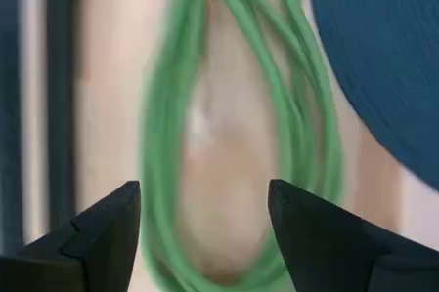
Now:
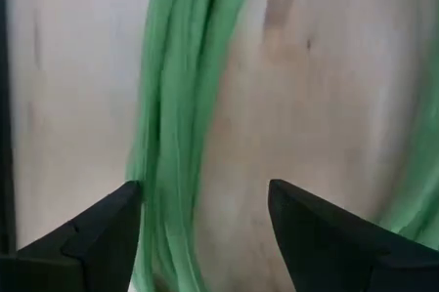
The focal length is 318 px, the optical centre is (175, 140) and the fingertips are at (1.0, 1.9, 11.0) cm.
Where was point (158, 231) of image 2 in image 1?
[155, 221]
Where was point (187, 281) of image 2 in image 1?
[175, 255]
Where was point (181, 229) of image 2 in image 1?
[169, 222]
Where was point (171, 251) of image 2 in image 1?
[163, 237]
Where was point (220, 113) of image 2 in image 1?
[185, 158]
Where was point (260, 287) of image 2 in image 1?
[221, 262]
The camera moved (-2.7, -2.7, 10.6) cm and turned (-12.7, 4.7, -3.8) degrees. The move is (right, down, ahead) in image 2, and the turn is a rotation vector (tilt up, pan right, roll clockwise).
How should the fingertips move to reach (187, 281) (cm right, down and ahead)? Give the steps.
In image 1: (175, 255)
Lens distortion: small
Corrected for the turn = (175, 255) rotated by (12.7, -4.7, 3.8) degrees = (144, 179)
Shift in y = 179 - 281 = -102 px
Pixels from centre = 179 - 140 = 39 px
Depth = (focal length * move down - pixels from centre * move ahead) / shift = (318 * (-2.7) - 39 * 10.6) / (-102) = (-858.6 - 413.4) / (-102) = -1272 / (-102) = 12.5 cm
Right of the camera = (x - centre x) * depth / focal length = (187 - 175) * 12.5 / 318 = 0.5 cm
Down from the camera = (y - centre y) * depth / focal length = (281 - 140) * 12.5 / 318 = 5.5 cm
From the fingertips = (right, down, depth) - fingertips = (0.5, 5.5, 12.5) - (1.0, 1.9, 11.0) = (-0.5, 3.6, 1.5) cm
Is that point where the fingertips would close? no
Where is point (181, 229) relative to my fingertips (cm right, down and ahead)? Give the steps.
In image 1: (169, 222)
Lens distortion: small
Corrected for the turn = (169, 222) rotated by (12.7, -4.7, 3.8) degrees = (140, 149)
Shift in y = 149 - 229 = -80 px
Pixels from centre = 149 - 140 = 9 px
Depth = (focal length * move down - pixels from centre * move ahead) / shift = (318 * (-2.7) - 9 * 10.6) / (-80) = (-858.6 - 95.4) / (-80) = -954 / (-80) = 11.9 cm
Right of the camera = (x - centre x) * depth / focal length = (181 - 175) * 11.9 / 318 = 0.2 cm
Down from the camera = (y - centre y) * depth / focal length = (229 - 140) * 11.9 / 318 = 3.3 cm
From the fingertips = (right, down, depth) - fingertips = (0.2, 3.3, 11.9) - (1.0, 1.9, 11.0) = (-0.8, 1.4, 0.9) cm
Is that point where the fingertips would close? maybe
